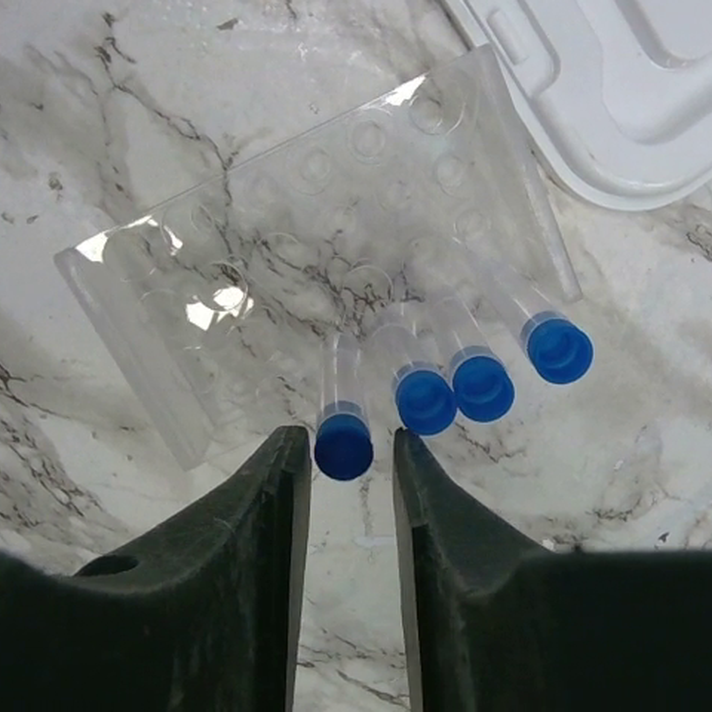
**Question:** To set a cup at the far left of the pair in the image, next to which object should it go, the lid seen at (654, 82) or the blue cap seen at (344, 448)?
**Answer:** The blue cap.

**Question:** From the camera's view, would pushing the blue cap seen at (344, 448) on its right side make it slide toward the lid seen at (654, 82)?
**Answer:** No.

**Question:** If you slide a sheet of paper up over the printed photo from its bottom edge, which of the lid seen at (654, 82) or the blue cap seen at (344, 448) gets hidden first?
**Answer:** The blue cap.

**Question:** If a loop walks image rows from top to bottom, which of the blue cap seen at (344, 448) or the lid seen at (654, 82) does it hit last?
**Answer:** The blue cap.

